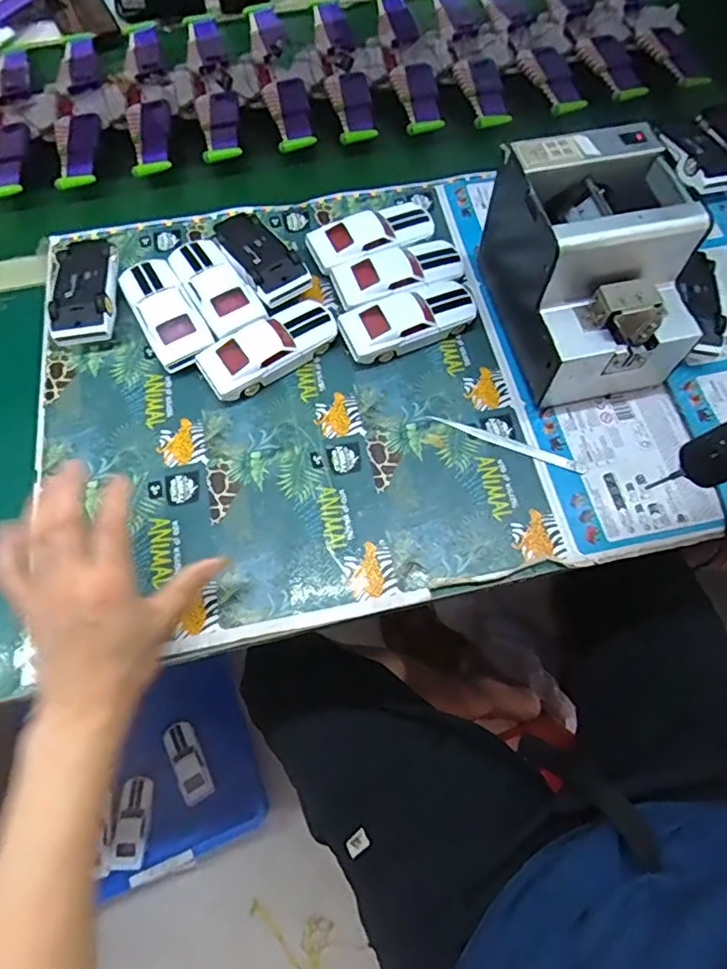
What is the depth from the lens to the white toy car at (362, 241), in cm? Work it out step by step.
Edge pixels: (310, 256), (429, 213)
True size across the line of sight ≈ 13.0 cm
Size in the image = √((429 - 310)² + (256 - 213)²) = 127 px
Focal length ≈ 570 px
Distance from the camera = focal length × true size / size in the image = 570 × 13.0 / 127 = 58.3 cm
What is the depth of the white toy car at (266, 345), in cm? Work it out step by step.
Edge pixels: (208, 386), (331, 312)
True size across the line of sight ≈ 13.4 cm
Size in the image = √((331 - 208)² + (386 - 312)²) = 144 px
Distance from the camera = focal length × true size / size in the image = 570 × 13.4 / 144 = 53.0 cm
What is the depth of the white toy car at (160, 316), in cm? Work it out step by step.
Edge pixels: (133, 265), (192, 363)
True size across the line of sight ≈ 11.0 cm
Size in the image = √((192 - 133)² + (363 - 265)²) = 114 px
Distance from the camera = focal length × true size / size in the image = 570 × 11.0 / 114 = 55.0 cm
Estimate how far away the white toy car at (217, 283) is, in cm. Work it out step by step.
Edge pixels: (187, 242), (242, 326)
True size across the line of sight ≈ 9.9 cm
Size in the image = √((242 - 187)² + (326 - 242)²) = 100 px
Distance from the camera = focal length × true size / size in the image = 570 × 9.9 / 100 = 56.4 cm
